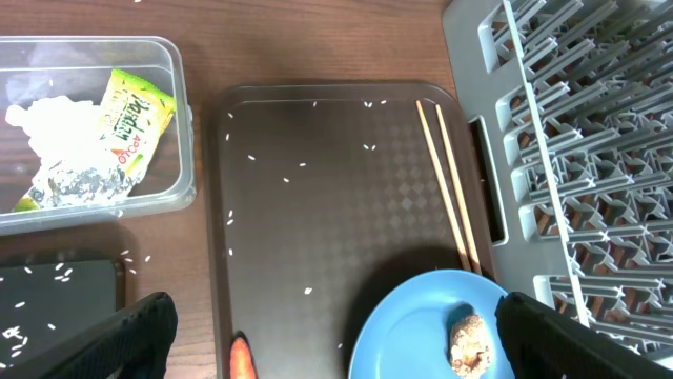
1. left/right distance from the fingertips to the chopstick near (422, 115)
9.9 centimetres right.
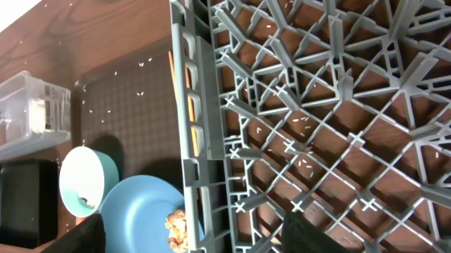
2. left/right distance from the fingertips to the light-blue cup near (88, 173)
19.9 centimetres left.
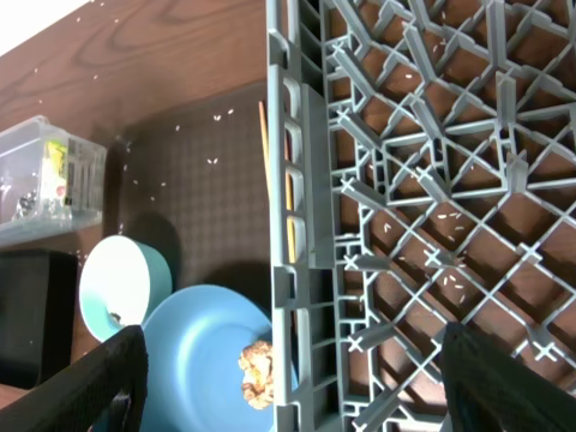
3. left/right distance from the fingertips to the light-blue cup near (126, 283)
20.8 centimetres left.
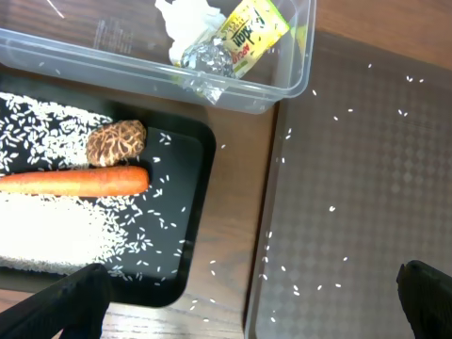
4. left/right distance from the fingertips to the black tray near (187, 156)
7.5 centimetres left.
